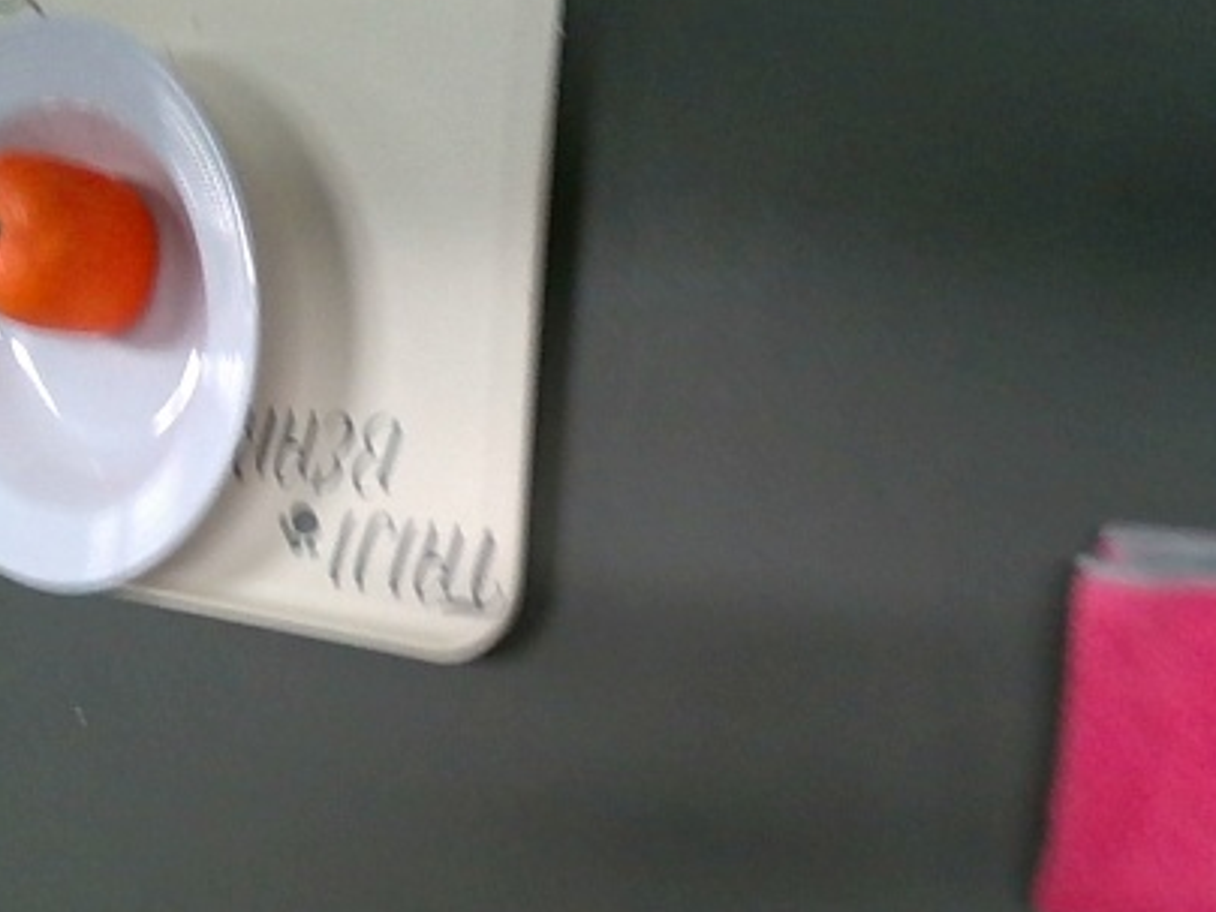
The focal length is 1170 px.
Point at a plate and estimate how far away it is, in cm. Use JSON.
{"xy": [94, 459], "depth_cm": 51.0}
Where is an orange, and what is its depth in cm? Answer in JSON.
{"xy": [55, 239], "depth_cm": 43.7}
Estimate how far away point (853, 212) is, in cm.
36.7
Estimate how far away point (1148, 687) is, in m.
0.332
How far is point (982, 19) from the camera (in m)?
0.345
